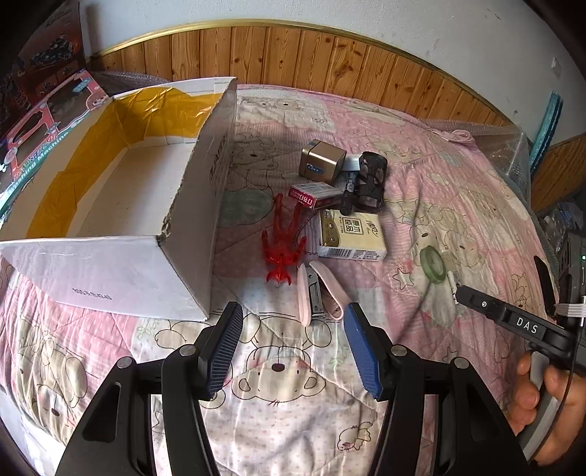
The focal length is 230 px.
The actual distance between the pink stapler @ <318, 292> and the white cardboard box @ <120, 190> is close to 318 millimetres.
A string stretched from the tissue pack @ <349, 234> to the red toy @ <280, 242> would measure 75 millimetres.
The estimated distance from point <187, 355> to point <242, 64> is 688 millimetres.
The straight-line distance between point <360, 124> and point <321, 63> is 227 millimetres.
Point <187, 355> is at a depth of 68 millimetres.
